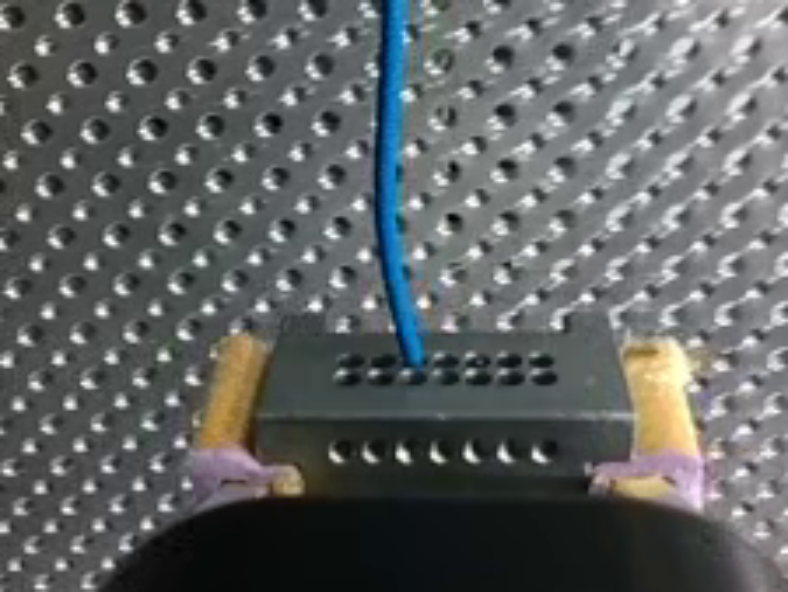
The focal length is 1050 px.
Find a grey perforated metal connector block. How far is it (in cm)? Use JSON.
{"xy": [488, 422], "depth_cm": 10.9}
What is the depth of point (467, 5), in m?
0.34
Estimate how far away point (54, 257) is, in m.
0.38
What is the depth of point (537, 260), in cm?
37.8
